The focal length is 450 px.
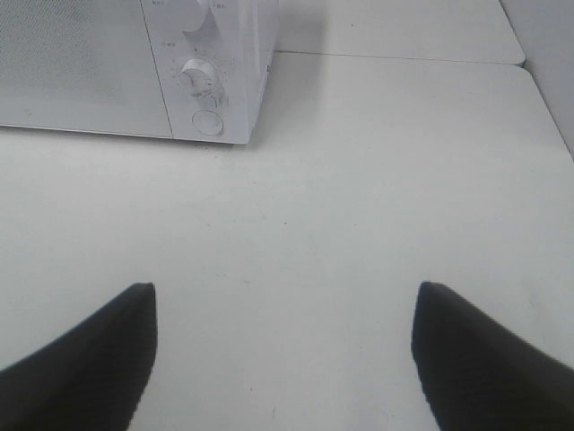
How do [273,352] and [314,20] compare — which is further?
[314,20]

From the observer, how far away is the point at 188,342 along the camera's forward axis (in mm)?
393

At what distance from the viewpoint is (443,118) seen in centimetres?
60.6

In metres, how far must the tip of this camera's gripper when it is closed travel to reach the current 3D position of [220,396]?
0.279

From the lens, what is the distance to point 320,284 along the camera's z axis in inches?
16.98

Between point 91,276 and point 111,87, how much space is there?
0.678 feet

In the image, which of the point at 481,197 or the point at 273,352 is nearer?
the point at 273,352

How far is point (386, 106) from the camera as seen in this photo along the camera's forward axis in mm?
622

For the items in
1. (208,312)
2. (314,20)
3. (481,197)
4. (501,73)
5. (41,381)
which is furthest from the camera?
(314,20)

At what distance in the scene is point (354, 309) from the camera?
0.414 m

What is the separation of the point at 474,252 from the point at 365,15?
0.507 meters

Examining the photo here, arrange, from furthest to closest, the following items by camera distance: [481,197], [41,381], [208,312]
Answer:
[481,197], [208,312], [41,381]

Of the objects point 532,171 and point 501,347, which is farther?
point 532,171

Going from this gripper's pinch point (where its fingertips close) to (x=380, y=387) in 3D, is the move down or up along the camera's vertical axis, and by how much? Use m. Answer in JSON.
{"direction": "down", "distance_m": 0.123}

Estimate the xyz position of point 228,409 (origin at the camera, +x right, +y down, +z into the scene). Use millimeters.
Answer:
(-46, 167, 356)

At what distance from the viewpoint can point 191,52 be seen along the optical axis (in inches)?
17.81

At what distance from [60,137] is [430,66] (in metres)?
0.533

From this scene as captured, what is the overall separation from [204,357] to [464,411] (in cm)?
32.2

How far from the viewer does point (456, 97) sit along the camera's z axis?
0.638 metres

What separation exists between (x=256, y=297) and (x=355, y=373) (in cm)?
11.0

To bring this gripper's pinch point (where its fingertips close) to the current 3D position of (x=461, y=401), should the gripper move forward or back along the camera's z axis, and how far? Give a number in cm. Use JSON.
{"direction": "back", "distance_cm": 2.5}

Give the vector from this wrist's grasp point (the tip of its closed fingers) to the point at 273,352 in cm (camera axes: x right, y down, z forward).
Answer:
(-1.2, 10.1, 26.6)

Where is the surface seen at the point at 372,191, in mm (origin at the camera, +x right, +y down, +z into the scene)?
(98, -8, 513)

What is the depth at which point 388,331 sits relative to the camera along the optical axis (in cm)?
39.9

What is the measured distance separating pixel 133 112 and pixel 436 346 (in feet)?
1.588

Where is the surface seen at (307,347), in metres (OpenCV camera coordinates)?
(0.018, 0.129, 0.389)

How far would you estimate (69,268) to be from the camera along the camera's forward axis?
44.1cm
